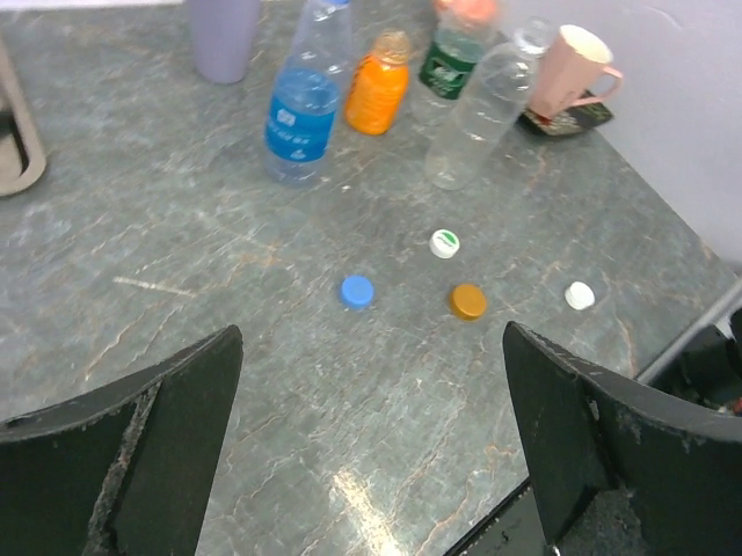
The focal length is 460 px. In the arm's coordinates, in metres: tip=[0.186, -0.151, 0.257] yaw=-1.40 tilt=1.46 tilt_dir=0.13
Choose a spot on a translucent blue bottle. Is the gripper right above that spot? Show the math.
Translucent blue bottle: at (313, 78)
Spot straight below the gripper: (279, 470)
Offset right in the image ≈ -0.021 m (measured in the arm's xy plane; from this camera angle, the point appears right of the landing spot)
Offset up in the image ≈ 0.298 m
Image right, in the arm's axes = (cos(yaw), sin(yaw)) = (cos(-1.40), sin(-1.40)) = (0.170, -0.985)
Image up, in the arm's axes = (-sin(yaw), cos(yaw)) = (0.985, 0.170)
Move = offset right × image right + offset up × image up = -0.021 × (0.170, -0.985) + 0.298 × (0.985, 0.170) = (0.290, 0.071) m
Target = tip + move = (0.186, -0.151) + (0.290, 0.071) = (0.476, -0.080) m
Length of the move = √(0.290² + 0.071²) = 0.299 m
Lined up (within 0.02 m)? 0.299 ≥ 0.02, so no
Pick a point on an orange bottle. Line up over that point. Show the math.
Orange bottle: at (383, 74)
Spot straight below the gripper: (279, 470)
Offset right in the image ≈ 0.060 m
Offset up in the image ≈ 0.406 m
Image right, in the arm's axes = (cos(yaw), sin(yaw)) = (cos(-1.40), sin(-1.40)) = (0.170, -0.985)
Image up, in the arm's axes = (-sin(yaw), cos(yaw)) = (0.985, 0.170)
Move = offset right × image right + offset up × image up = 0.060 × (0.170, -0.985) + 0.406 × (0.985, 0.170) = (0.410, 0.010) m
Target = tip + move = (0.186, -0.151) + (0.410, 0.010) = (0.596, -0.141) m
Length of the move = √(0.410² + 0.010²) = 0.410 m
Already lined up (within 0.02 m)? 0.410 ≥ 0.02, so no
